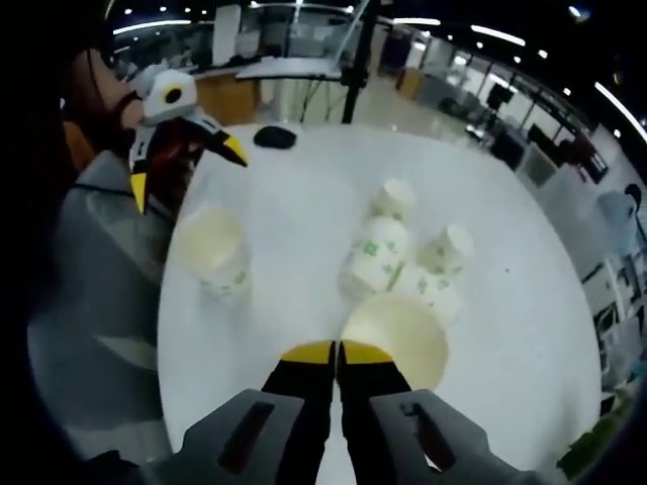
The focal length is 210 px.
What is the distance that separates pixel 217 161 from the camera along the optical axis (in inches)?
14.53

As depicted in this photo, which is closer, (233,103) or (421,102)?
(233,103)

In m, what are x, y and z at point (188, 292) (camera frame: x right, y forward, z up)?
(-0.181, 0.219, -0.058)

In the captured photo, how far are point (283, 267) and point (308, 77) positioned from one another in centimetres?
45.5

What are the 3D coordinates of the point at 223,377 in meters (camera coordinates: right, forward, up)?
(-0.117, 0.175, -0.140)

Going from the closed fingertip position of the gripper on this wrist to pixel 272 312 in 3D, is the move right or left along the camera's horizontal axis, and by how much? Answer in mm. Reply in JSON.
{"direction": "left", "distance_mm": 81}

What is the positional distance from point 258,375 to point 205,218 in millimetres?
170

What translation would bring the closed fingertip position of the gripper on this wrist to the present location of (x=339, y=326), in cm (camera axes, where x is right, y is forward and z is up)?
(-0.5, 10.6, -3.7)

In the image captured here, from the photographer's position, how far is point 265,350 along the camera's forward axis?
8.00 inches

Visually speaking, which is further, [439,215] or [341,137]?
[341,137]

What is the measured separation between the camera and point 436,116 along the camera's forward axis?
11.613 feet

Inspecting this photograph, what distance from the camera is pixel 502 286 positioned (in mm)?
310

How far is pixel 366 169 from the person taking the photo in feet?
1.381

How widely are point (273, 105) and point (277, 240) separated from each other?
2.022 meters

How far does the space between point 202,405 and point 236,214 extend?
0.871 feet

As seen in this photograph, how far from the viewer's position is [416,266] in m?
0.235

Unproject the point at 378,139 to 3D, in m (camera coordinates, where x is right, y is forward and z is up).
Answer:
(0.120, 0.519, 0.284)

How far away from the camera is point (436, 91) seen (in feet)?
11.187

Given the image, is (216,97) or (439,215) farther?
(216,97)

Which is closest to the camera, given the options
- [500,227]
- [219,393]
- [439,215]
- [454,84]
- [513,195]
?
[219,393]

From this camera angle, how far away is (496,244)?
0.375 m

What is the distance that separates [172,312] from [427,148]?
28.12 inches

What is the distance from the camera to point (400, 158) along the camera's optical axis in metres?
0.482

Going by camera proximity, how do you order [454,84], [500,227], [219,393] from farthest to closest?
[454,84]
[500,227]
[219,393]

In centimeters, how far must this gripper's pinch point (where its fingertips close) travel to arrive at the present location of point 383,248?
12.3

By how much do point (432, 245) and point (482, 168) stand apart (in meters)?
0.607

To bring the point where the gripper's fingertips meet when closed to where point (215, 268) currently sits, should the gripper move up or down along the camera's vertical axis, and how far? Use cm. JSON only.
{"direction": "up", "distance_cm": 3.6}
